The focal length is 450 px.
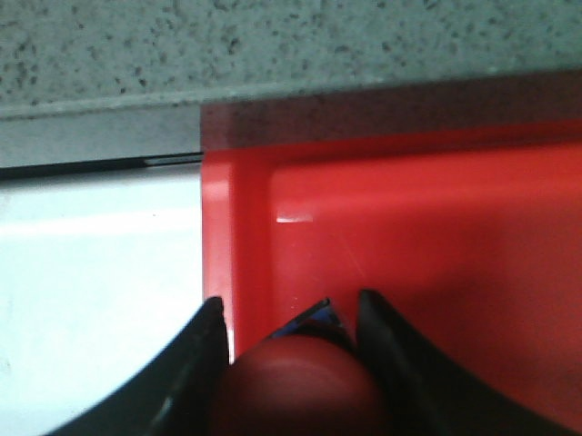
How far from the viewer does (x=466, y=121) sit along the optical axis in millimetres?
144

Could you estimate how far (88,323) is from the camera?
0.657 ft

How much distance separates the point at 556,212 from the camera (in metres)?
0.190

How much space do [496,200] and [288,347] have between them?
0.141 m

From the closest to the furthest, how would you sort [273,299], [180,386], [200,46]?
[180,386] < [200,46] < [273,299]

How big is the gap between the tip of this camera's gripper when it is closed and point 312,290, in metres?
0.075

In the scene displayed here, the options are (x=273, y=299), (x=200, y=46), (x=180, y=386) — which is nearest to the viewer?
(x=180, y=386)

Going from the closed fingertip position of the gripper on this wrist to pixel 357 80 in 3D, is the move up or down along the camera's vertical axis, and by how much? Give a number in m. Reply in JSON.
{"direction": "up", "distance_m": 0.063}

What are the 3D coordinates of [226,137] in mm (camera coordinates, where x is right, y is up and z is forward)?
(-20, 23, 145)

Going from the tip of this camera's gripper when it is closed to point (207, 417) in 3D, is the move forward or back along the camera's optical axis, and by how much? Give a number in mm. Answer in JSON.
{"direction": "back", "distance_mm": 31}

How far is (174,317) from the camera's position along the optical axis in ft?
0.647

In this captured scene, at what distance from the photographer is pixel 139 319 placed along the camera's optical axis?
0.199 metres

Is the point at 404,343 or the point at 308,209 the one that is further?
the point at 308,209

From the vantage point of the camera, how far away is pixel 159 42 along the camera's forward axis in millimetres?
118

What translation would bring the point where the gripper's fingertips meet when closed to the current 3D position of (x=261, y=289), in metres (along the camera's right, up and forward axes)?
(-0.014, -0.002, 0.067)

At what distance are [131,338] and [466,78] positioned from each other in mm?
168

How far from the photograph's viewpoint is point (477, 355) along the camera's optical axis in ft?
0.595

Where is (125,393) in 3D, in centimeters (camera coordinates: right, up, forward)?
(-2.6, -3.0, 7.2)

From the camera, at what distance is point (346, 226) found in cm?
19.6

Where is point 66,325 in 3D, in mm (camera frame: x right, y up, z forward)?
(-99, -53, 201)

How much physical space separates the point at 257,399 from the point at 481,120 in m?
0.110

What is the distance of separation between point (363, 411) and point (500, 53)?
88 mm

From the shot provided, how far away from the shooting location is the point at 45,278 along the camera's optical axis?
206mm

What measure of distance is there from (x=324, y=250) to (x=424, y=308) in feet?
0.156

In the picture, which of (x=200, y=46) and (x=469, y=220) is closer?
(x=200, y=46)

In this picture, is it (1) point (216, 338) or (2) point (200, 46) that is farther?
(2) point (200, 46)

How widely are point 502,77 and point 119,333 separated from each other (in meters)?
0.177
